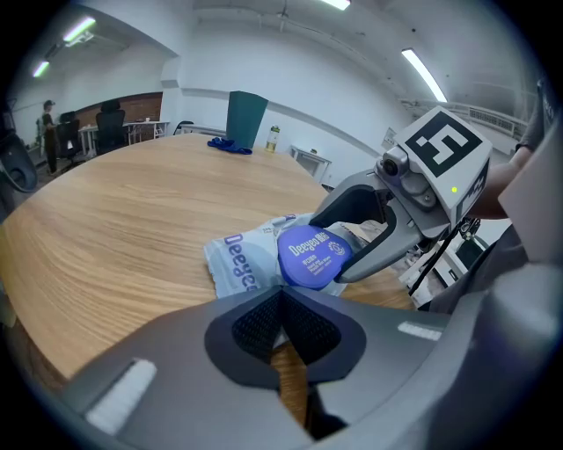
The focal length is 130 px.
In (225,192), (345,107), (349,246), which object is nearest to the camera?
(349,246)

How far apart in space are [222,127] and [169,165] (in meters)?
2.884

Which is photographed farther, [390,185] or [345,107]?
[345,107]

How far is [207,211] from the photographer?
171 mm

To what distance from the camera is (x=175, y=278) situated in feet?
0.297

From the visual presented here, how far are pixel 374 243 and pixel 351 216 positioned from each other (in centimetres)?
7.8

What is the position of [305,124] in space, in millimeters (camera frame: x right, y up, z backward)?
(542, 2050, -2426)

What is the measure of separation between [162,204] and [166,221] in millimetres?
42

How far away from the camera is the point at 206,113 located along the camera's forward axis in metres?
2.053

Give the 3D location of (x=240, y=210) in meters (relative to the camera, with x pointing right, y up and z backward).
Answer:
(-0.061, 0.016, -0.198)

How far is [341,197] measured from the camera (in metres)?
0.156

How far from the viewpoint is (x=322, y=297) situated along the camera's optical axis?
0.081 metres

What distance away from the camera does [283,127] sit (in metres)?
2.431

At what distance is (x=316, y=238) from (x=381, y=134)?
4.169 meters

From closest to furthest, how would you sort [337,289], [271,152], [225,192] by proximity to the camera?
[337,289] < [225,192] < [271,152]

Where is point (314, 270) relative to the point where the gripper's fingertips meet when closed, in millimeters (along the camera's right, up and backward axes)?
(23, 9, -3)

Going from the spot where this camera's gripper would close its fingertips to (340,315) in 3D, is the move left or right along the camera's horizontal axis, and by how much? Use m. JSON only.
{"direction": "right", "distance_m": 0.023}

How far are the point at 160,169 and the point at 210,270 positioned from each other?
11.38 inches

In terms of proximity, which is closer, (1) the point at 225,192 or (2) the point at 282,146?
(1) the point at 225,192

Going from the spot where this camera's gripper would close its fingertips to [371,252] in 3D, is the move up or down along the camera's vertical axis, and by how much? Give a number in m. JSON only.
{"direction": "up", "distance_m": 0.024}

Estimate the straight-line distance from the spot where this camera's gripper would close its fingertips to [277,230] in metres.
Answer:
0.056

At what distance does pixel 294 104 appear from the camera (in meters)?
2.124

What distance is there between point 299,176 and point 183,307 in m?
0.500

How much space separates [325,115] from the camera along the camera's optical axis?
2295 millimetres

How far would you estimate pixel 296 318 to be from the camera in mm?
79

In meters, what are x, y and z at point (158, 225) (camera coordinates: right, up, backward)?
(-0.142, -0.006, -0.123)
